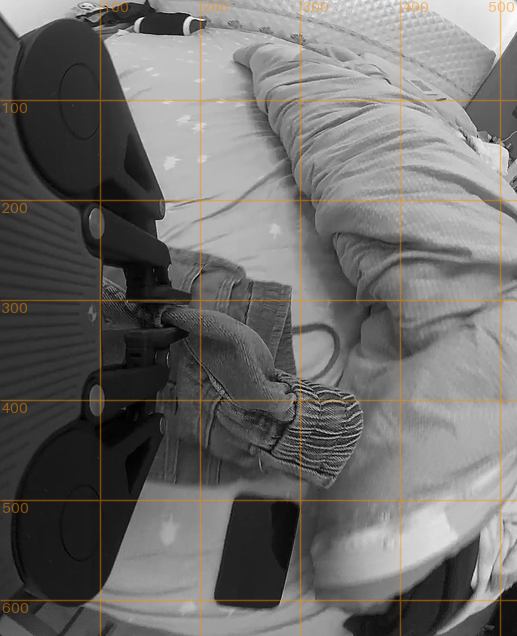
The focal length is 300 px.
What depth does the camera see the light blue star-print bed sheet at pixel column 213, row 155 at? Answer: By my estimate, the light blue star-print bed sheet at pixel column 213, row 155 is 45.4cm from the camera.
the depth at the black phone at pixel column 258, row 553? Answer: The estimated depth of the black phone at pixel column 258, row 553 from the camera is 23.9cm.
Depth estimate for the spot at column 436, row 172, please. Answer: From where the picture was taken, the spot at column 436, row 172 is about 23.7cm away.
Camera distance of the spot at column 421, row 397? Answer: The camera's distance to the spot at column 421, row 397 comes out to 19.7cm.
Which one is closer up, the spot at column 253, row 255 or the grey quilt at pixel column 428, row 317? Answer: For the spot at column 253, row 255 versus the grey quilt at pixel column 428, row 317, closer to the camera is the grey quilt at pixel column 428, row 317.
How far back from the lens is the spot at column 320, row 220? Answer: The estimated depth of the spot at column 320, row 220 from the camera is 35.5cm.
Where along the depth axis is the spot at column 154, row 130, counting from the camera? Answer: The spot at column 154, row 130 has a depth from the camera of 46.1cm.
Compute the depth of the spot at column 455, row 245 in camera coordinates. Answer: The camera sees the spot at column 455, row 245 at a depth of 21.0cm.
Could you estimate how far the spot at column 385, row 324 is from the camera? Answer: From the viewpoint of this photo, the spot at column 385, row 324 is 29.9cm away.
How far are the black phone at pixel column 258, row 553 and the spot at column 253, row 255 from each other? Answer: Taking depth into account, the black phone at pixel column 258, row 553 and the spot at column 253, row 255 are 35.3cm apart.
